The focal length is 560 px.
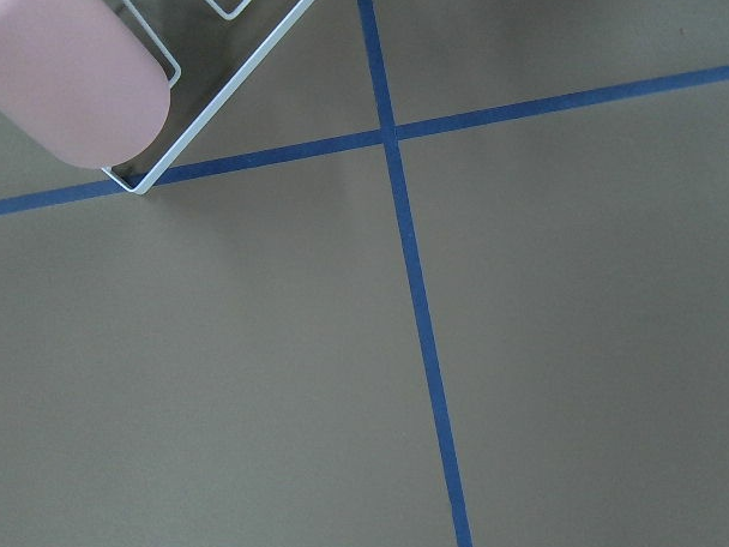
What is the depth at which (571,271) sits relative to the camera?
1.217ft

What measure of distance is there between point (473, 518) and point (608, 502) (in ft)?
0.303

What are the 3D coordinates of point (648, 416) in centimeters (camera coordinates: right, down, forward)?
(19.1, 9.7, 37.1)

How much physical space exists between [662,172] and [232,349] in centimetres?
31.1

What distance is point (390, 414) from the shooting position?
0.374 meters

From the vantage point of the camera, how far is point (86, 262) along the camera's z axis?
0.375 metres

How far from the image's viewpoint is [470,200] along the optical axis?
0.372 metres

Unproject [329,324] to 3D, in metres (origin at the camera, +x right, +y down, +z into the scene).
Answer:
(-0.024, 0.034, 0.374)

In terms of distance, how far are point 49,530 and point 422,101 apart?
0.384 meters

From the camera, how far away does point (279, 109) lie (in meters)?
0.373

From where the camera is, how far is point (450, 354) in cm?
37.3

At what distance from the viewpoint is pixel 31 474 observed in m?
0.377

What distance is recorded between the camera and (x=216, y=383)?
375 mm

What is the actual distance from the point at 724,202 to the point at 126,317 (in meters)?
0.407

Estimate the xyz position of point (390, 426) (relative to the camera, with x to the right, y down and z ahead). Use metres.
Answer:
(0.017, 0.103, 0.374)

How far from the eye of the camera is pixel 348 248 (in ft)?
1.224

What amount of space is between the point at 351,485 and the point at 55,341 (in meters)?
0.221

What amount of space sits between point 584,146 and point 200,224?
0.261 metres
